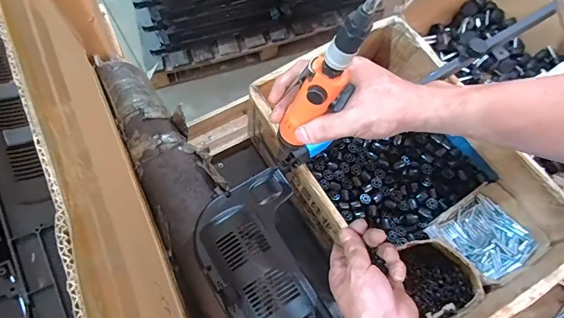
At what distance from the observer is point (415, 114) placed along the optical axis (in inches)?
14.82

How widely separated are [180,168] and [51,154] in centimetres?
34.9

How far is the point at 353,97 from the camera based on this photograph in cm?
38.5

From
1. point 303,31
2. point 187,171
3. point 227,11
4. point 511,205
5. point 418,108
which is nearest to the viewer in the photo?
point 418,108

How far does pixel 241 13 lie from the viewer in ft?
4.958

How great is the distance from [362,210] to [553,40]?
0.591 m

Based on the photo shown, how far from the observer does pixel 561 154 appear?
1.263 ft

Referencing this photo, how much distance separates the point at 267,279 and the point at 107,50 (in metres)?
0.523

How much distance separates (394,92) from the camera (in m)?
0.377

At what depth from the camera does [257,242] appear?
499 millimetres

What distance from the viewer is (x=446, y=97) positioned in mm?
380

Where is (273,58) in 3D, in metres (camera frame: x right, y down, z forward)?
(-0.049, -0.463, 1.742)

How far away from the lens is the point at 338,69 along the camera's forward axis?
13.41 inches

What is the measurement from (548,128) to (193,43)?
1405 mm

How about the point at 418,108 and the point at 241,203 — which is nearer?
the point at 418,108

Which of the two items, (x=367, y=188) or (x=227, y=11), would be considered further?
(x=227, y=11)

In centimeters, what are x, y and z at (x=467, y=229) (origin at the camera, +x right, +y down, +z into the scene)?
(35.0, 13.7, 75.2)

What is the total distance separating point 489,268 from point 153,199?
60.4cm

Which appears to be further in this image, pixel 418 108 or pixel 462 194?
pixel 462 194

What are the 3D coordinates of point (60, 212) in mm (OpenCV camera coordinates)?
(-137, 33, 215)

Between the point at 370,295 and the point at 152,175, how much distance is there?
368mm

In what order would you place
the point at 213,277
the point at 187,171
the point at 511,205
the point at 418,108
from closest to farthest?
the point at 418,108 < the point at 213,277 < the point at 187,171 < the point at 511,205

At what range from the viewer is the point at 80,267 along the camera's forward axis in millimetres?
213
